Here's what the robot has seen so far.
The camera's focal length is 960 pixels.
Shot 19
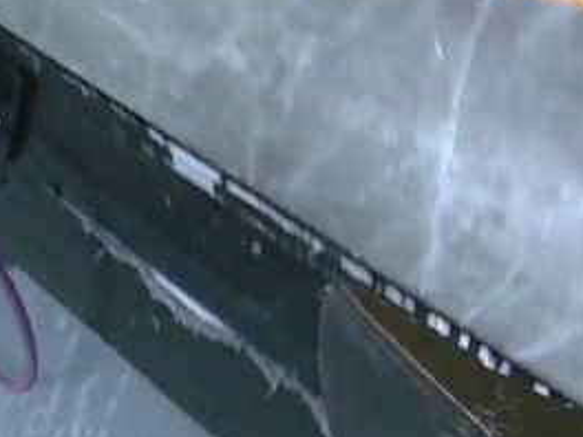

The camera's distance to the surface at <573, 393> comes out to 36 cm.
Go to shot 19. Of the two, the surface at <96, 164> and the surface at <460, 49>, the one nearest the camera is the surface at <460, 49>.
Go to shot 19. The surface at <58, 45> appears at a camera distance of 49 cm.
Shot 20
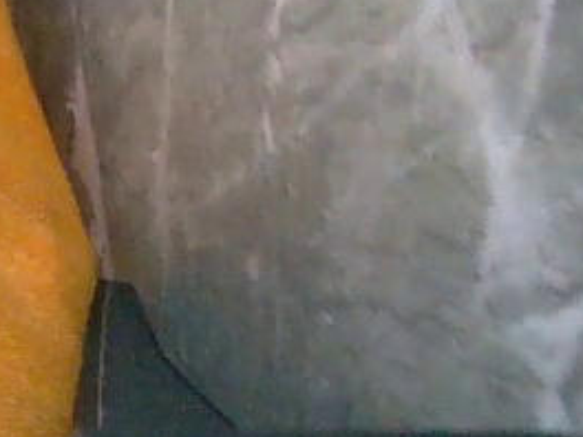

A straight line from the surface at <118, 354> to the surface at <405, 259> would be 3 cm long.
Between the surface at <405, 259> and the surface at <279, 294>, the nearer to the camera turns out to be the surface at <405, 259>.
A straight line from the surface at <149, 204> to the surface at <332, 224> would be 5 cm long.
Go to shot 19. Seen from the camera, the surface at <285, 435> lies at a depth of 43 cm.
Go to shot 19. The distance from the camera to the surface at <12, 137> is 51 cm.
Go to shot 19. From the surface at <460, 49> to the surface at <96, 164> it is 21 cm.
